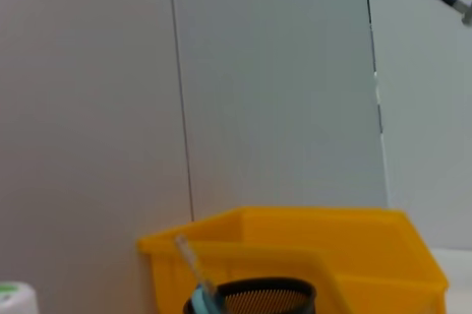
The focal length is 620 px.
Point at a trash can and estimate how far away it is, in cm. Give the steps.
Pixel: (327, 242)
Endpoints: (151, 264), (436, 264)
Apparent size = 436 − 151 = 285 px
True size ≈ 23.8 cm
Distance = focal length × true size / apparent size = 620 × 23.8 / 285 = 51.8 cm
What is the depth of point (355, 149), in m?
0.850
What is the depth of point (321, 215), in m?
0.578
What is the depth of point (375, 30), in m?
0.917
